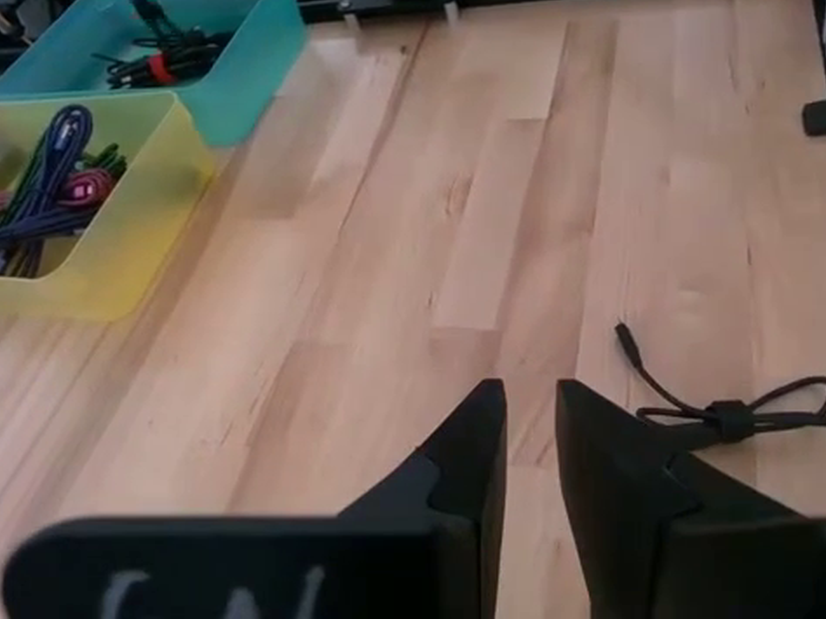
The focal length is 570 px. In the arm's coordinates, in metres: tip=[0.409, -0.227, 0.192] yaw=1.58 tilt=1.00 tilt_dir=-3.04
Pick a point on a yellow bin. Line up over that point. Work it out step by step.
Yellow bin: pixel (100, 267)
Going straight down, the gripper lands at: (568, 598)
Gap right in the picture ≈ -0.298 m
Gap up in the picture ≈ 0.206 m
Picture right, in the arm's axes = (cos(yaw), sin(yaw)) = (cos(1.58), sin(1.58)) = (-0.009, 1.000)
Picture up, in the arm's axes = (-sin(yaw), cos(yaw)) = (-1.000, -0.009)
Move = gap right × picture right + gap up × picture up = -0.298 × (-0.009, 1.000) + 0.206 × (-1.000, -0.009) = (-0.203, -0.300) m
Goal = tip + move = (0.409, -0.227) + (-0.203, -0.300) = (0.206, -0.527) m
Length of the move = √((-0.203)² + (-0.300)²) = 0.362 m
Already lined up (within 0.02 m)? 0.362 ≥ 0.02, so no
